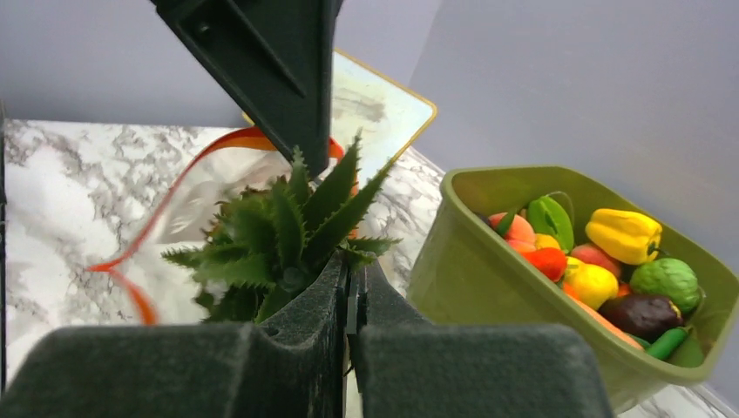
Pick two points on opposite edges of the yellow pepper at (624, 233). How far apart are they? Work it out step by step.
Actual size ≈ 6.9 cm
Edge pixels: (613, 256), (635, 212)
Size in the image = sqrt((635 - 613)^2 + (256 - 212)^2) = 49 px
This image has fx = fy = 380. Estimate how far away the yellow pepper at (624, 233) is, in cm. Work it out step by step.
Distance = focal length * actual size / size in the image = 380 * 6.9 / 49 = 53.5 cm
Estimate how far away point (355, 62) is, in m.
0.678
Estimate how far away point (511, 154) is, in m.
0.745
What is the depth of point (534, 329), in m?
0.034
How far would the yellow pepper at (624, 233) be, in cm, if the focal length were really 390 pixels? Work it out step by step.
Distance = focal length * actual size / size in the image = 390 * 6.9 / 49 = 54.9 cm
